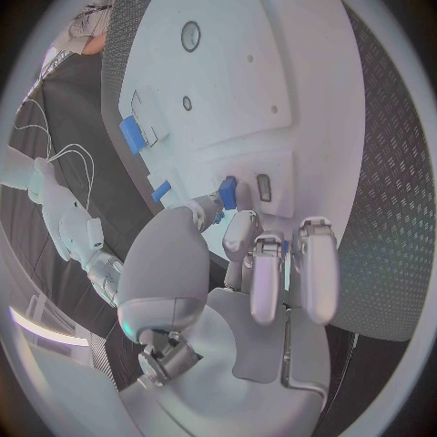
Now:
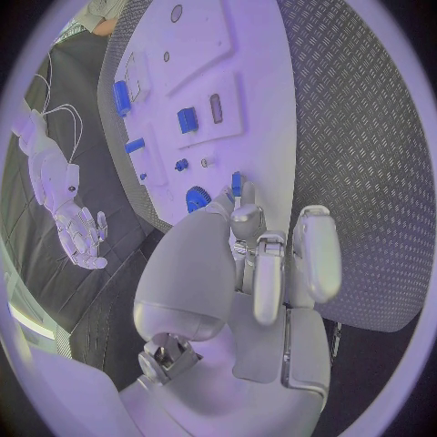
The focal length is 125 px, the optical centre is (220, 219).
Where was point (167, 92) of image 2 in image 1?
[195, 148]
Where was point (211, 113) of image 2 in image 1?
[257, 189]
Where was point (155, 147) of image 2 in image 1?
[184, 191]
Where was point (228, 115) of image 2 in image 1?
[278, 198]
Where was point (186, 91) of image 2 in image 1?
[221, 152]
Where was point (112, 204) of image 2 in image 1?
[135, 216]
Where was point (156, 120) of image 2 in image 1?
[182, 168]
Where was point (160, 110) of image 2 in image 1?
[187, 160]
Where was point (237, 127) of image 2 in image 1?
[287, 212]
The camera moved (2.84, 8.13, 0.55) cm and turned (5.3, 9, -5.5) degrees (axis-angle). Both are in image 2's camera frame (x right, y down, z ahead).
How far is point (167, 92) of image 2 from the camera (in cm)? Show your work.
Match in image 1: (195, 148)
Lens distortion: too large to triangulate
Depth by eye ~ 12.5 cm
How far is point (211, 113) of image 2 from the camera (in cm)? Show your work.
Match in image 1: (257, 189)
Lens distortion: too large to triangulate
Depth by eye ~ 11.3 cm
